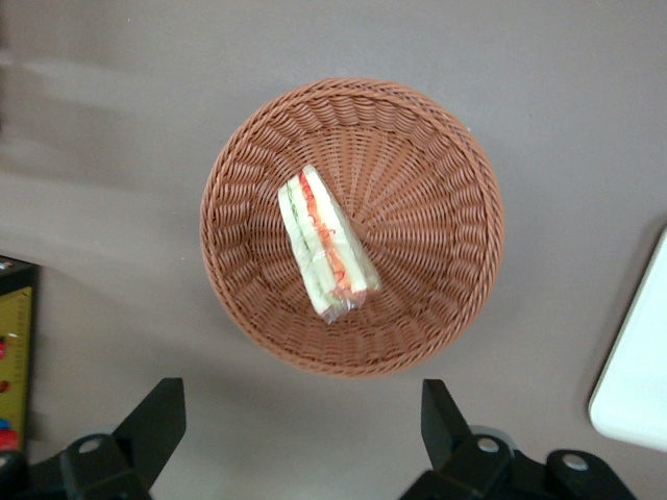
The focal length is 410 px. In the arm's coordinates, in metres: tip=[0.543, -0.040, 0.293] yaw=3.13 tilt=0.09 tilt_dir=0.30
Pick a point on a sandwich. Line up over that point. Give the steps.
Sandwich: pixel (325, 245)
Spot straight below the gripper: (337, 281)
Error right in the image ≈ -0.011 m
Error up in the image ≈ 0.026 m
Image right, in the arm's axes = (cos(yaw), sin(yaw)) = (cos(3.13), sin(3.13)) = (-1.000, 0.012)
Image up, in the arm's axes = (-sin(yaw), cos(yaw)) = (-0.012, -1.000)
Move = error right × image right + error up × image up = -0.011 × (-1.000, 0.012) + 0.026 × (-0.012, -1.000) = (0.011, -0.026) m
Goal = tip + move = (0.543, -0.040) + (0.011, -0.026) = (0.554, -0.066) m
Length of the move = √(0.011² + (-0.026)²) = 0.028 m
Lined up already (within 0.02 m)? 0.028 ≥ 0.02, so no
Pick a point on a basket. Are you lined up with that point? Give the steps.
Basket: pixel (448, 188)
Spot straight below the gripper: (337, 281)
Error right in the image ≈ 0.105 m
Error up in the image ≈ 0.071 m
Image right, in the arm's axes = (cos(yaw), sin(yaw)) = (cos(3.13), sin(3.13)) = (-1.000, 0.012)
Image up, in the arm's axes = (-sin(yaw), cos(yaw)) = (-0.012, -1.000)
Move = error right × image right + error up × image up = 0.105 × (-1.000, 0.012) + 0.071 × (-0.012, -1.000) = (-0.106, -0.070) m
Goal = tip + move = (0.543, -0.040) + (-0.106, -0.070) = (0.437, -0.110) m
Length of the move = √((-0.106)² + (-0.070)²) = 0.127 m
Lined up (within 0.02 m)? 0.127 ≥ 0.02, so no
